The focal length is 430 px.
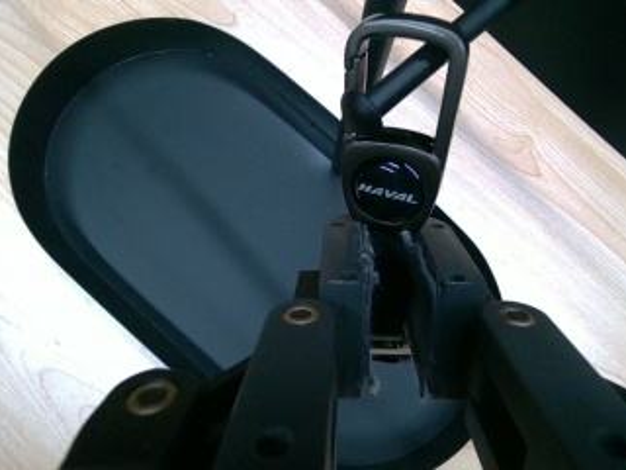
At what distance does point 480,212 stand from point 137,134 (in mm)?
214

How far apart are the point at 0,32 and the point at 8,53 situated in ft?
0.05

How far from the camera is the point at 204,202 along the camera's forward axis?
255 mm

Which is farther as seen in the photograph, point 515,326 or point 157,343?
point 157,343

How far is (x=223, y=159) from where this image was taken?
0.850 feet

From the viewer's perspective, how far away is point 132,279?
0.25m

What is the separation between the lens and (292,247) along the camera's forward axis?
0.827 ft

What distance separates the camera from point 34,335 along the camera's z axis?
24.4 cm

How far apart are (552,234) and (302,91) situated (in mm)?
182

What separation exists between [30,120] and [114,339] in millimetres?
128

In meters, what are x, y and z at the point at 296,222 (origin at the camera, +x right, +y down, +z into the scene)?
(-0.009, -0.008, 0.254)

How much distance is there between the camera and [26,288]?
0.25 m

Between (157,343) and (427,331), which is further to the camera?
(157,343)

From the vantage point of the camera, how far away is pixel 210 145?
0.853ft

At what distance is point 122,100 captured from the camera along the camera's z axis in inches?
10.36

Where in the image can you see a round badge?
(388, 190)

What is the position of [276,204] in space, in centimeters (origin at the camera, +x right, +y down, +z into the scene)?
(-2.1, -1.8, 25.6)

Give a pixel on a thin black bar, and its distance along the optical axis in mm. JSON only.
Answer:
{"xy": [425, 61], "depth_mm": 91}

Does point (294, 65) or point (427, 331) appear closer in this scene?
point (427, 331)
